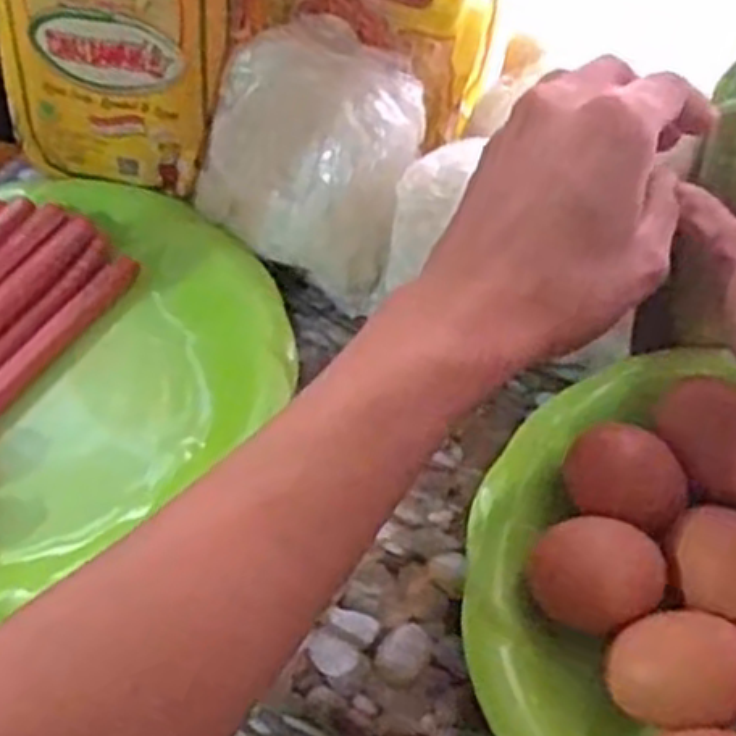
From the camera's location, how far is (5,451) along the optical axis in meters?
0.477

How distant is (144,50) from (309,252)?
0.401 ft

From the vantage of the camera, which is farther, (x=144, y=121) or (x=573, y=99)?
(x=144, y=121)

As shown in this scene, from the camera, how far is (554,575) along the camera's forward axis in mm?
414

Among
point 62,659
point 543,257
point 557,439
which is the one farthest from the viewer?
point 557,439

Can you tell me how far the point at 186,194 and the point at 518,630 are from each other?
0.273 m

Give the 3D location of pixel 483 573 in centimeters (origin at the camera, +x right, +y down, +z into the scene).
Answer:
(4.5, 8.2, 44.2)

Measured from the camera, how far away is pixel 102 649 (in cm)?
29.3

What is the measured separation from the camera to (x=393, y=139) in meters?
0.481

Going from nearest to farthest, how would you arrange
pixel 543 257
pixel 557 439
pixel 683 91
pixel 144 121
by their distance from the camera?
pixel 543 257, pixel 683 91, pixel 557 439, pixel 144 121

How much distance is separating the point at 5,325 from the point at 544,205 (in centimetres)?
26.9

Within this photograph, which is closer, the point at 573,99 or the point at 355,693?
the point at 573,99

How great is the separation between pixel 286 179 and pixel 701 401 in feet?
0.681

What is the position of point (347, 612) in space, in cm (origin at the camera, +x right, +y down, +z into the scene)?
(-0.8, 9.9, 44.7)

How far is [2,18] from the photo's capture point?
0.518 metres

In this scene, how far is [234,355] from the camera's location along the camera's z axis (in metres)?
0.498

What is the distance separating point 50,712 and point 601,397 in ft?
0.917

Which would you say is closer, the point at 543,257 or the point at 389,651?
the point at 543,257

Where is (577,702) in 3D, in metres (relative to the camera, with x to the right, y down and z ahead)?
(0.076, 0.123, 0.413)

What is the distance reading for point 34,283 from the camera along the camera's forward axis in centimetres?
51.7

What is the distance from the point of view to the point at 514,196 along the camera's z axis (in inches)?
14.94

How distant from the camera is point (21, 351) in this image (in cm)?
50.5

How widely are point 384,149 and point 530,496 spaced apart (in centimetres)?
16.1
